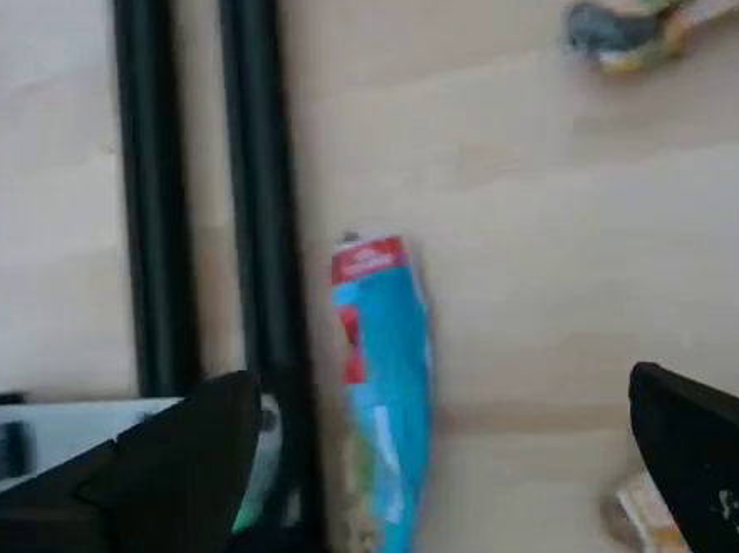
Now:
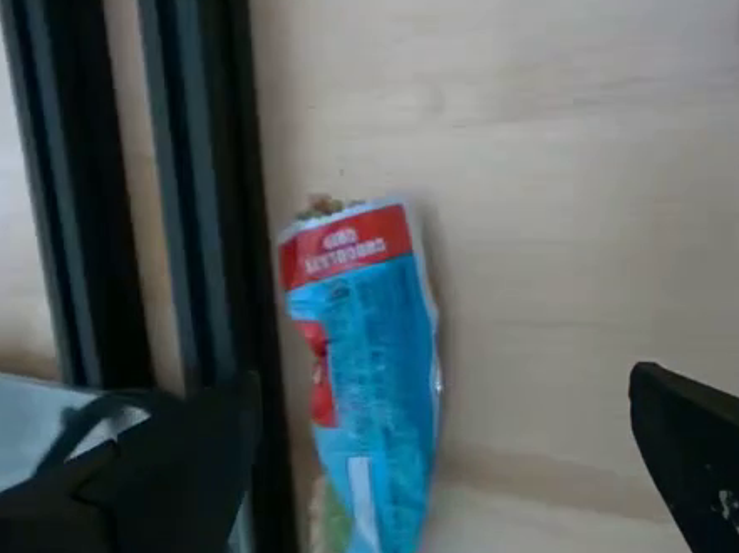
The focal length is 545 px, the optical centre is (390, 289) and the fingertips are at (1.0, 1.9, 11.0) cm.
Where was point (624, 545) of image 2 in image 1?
[580, 456]
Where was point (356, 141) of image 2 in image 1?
[365, 203]
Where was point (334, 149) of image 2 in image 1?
[350, 210]
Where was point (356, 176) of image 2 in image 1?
[366, 224]
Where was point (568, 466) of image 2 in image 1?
[533, 403]
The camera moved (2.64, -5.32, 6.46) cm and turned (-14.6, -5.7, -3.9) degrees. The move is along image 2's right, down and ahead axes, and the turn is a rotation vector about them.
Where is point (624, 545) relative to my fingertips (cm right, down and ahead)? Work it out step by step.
Same point in image 1: (580, 456)
Lens distortion: small
Without the rotation = (580, 456) rotated by (14.6, 5.7, 3.9) degrees = (625, 330)
Disparity in y = 330 - 545 = -215 px
Pixels from centre = 330 - 289 = 41 px
Depth = (focal length * move down - pixels from centre * move ahead) / disparity = (545 * (-5.32) - 41 * 6.46) / (-215) = (-2899.4 - 264.86) / (-215) = -3164.26 / (-215) = 14.7 cm
Right of the camera = (x - centre x) * depth / focal length = (624 - 390) * 14.7 / 545 = 6.3 cm
Down from the camera = (y - centre y) * depth / focal length = (545 - 289) * 14.7 / 545 = 6.9 cm
Offset = (right, down, depth) - fingertips = (6.3, 6.9, 14.7) - (1.0, 1.9, 11.0) = (5.3, 5.0, 3.7) cm
Between the fingers? no
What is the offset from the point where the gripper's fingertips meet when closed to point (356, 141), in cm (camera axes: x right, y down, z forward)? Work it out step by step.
Same point in image 1: (365, 203)
Lens distortion: small
Without the rotation = (365, 203) rotated by (14.6, 5.7, 3.9) degrees = (431, 51)
Disparity in y = 51 - 141 = -90 px
Pixels from centre = 51 - 289 = -238 px
Depth = (focal length * move down - pixels from centre * move ahead) / disparity = (545 * (-5.32) - (-238) * 6.46) / (-90) = (-2899.4 - (-1537.48)) / (-90) = -1361.92 / (-90) = 15.1 cm
Right of the camera = (x - centre x) * depth / focal length = (356 - 390) * 15.1 / 545 = -0.9 cm
Down from the camera = (y - centre y) * depth / focal length = (141 - 289) * 15.1 / 545 = -4.1 cm
Offset = (right, down, depth) - fingertips = (-0.9, -4.1, 15.1) - (1.0, 1.9, 11.0) = (-1.9, -6.0, 4.1) cm
Between the fingers? no
